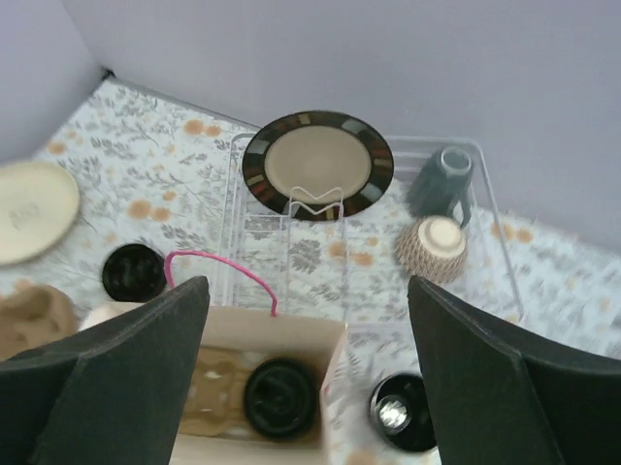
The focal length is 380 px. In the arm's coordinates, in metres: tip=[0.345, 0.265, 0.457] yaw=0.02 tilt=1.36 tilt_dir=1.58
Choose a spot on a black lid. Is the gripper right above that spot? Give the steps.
Black lid: at (281, 392)
Where the gripper would land: (301, 386)
Error right in the picture ≈ -0.023 m
Error up in the picture ≈ -0.007 m
Picture right, in the arm's axes = (cos(yaw), sin(yaw)) = (cos(0.02), sin(0.02)) = (1.000, 0.020)
Picture up, in the arm's axes = (-sin(yaw), cos(yaw)) = (-0.020, 1.000)
Move = error right × picture right + error up × picture up = -0.023 × (1.000, 0.020) + (-0.007) × (-0.020, 1.000) = (-0.023, -0.007) m
Goal = tip + move = (0.345, 0.265) + (-0.023, -0.007) = (0.322, 0.258) m
Distance to move = √((-0.023)² + (-0.007)²) = 0.024 m
Lined up (within 0.02 m)? 0.024 ≥ 0.02, so no
